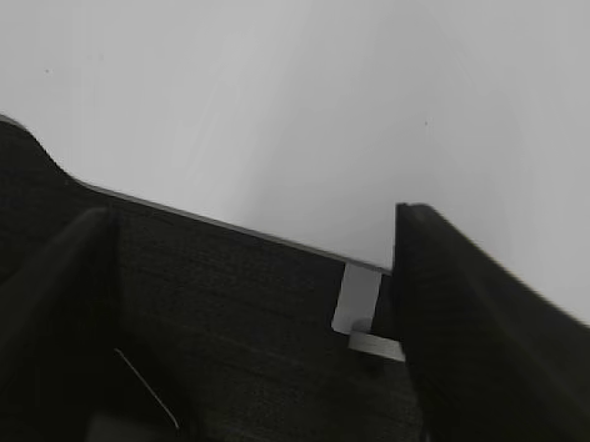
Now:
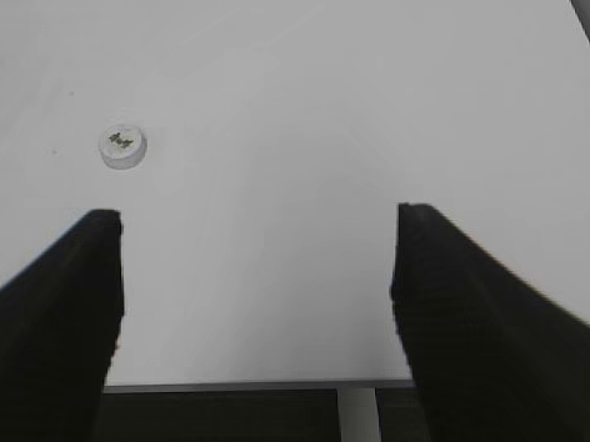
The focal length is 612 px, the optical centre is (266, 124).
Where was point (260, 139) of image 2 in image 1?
[370, 0]
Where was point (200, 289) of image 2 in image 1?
[266, 139]
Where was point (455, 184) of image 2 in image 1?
[566, 109]
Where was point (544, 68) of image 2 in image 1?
out of view
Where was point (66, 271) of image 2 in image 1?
on the gripper
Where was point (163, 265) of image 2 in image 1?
[236, 105]
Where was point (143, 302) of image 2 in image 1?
[208, 136]
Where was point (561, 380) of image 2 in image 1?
on the gripper
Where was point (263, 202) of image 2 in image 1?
[352, 71]
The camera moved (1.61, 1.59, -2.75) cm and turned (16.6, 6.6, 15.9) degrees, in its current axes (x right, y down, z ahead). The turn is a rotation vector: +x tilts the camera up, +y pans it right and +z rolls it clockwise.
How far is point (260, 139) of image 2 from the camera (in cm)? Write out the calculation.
Match in image 1: (370, 0)
Lens distortion: small
Corrected for the turn = (370, 0) rotated by (-16.6, -6.6, -15.9) degrees = (285, 164)
Shift in x = 285 - 260 = 25 px
Pixels from centre = 285 - 266 = 19 px
Depth = (focal length * move right - pixels from centre * move ahead) / shift = (612 * 1.61 - 19 * (-2.75)) / 25 = (985.32 - (-52.25)) / 25 = 1037.57 / 25 = 41.5 cm
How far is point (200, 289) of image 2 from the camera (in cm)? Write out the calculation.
Match in image 1: (266, 139)
Lens distortion: small
Corrected for the turn = (266, 139) rotated by (-16.6, -6.6, -15.9) degrees = (224, 331)
Shift in y = 331 - 289 = 42 px
Pixels from centre = 331 - 124 = 207 px
Depth = (focal length * move down - pixels from centre * move ahead) / shift = (612 * 1.59 - 207 * (-2.75)) / 42 = (973.08 - (-569.25)) / 42 = 1542.33 / 42 = 36.7 cm
